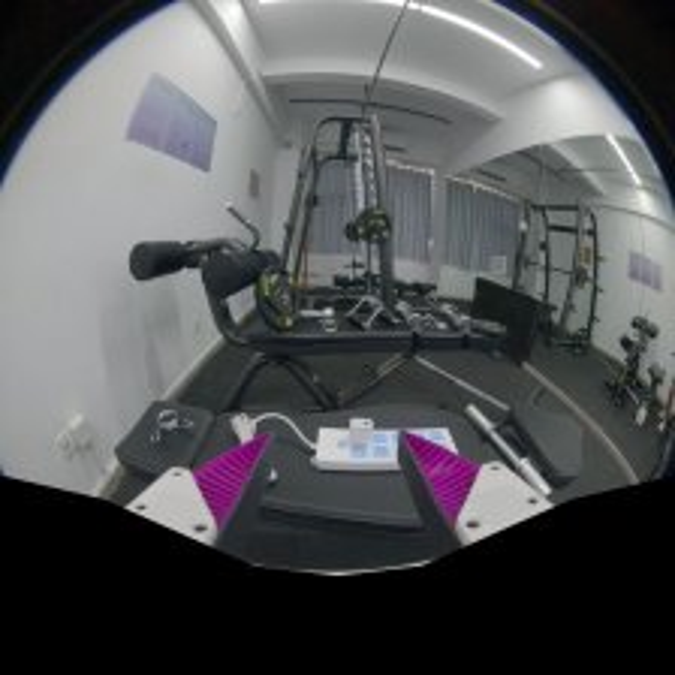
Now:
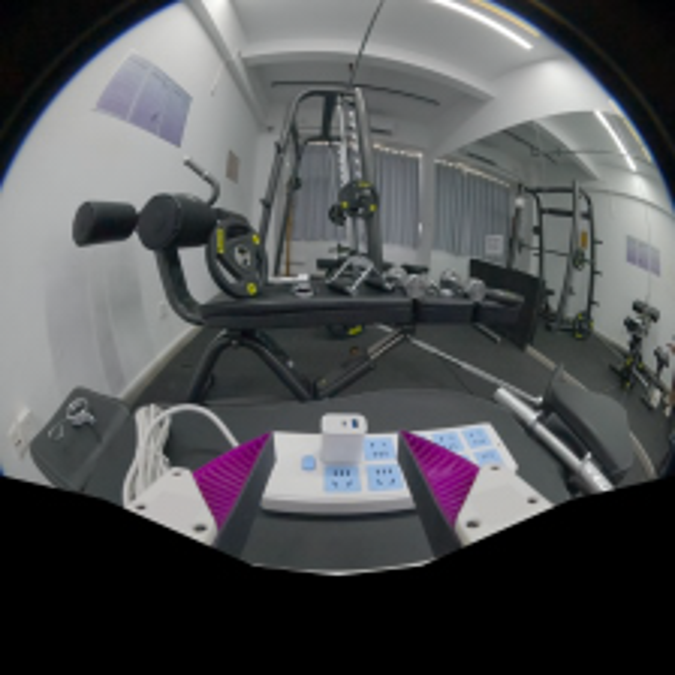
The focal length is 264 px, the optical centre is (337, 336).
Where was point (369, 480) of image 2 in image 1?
[373, 454]
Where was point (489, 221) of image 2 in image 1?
[498, 236]
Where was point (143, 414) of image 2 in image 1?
[239, 420]
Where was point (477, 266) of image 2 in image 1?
[482, 285]
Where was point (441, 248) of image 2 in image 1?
[450, 263]
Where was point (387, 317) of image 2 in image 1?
[392, 348]
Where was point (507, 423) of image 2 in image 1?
[465, 431]
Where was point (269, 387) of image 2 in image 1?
[293, 395]
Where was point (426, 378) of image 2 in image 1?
[427, 390]
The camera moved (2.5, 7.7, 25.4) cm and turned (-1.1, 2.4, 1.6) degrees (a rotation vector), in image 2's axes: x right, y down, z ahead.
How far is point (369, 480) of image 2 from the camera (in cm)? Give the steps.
In image 1: (373, 454)
Lens distortion: too large to triangulate
Estimated depth ≈ 23.8 cm
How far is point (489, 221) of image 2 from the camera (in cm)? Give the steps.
In image 1: (498, 236)
Lens distortion: too large to triangulate
Estimated depth ≈ 428.0 cm
